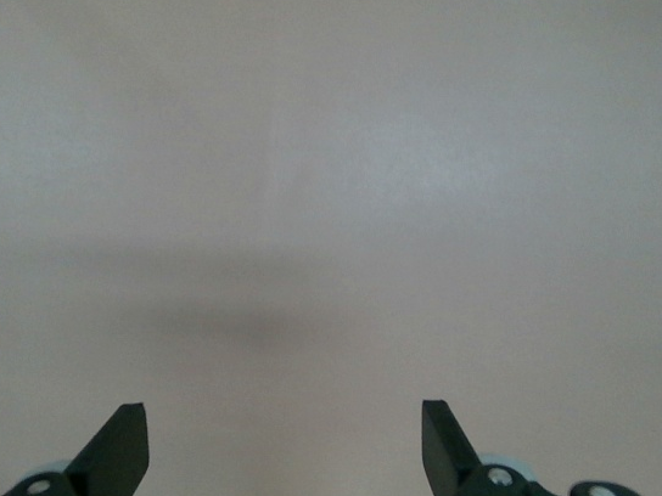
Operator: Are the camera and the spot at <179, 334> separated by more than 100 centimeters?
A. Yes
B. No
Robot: B. No
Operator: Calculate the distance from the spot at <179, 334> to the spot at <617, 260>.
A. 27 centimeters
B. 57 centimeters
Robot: B. 57 centimeters
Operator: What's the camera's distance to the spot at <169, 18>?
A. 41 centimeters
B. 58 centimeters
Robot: B. 58 centimeters
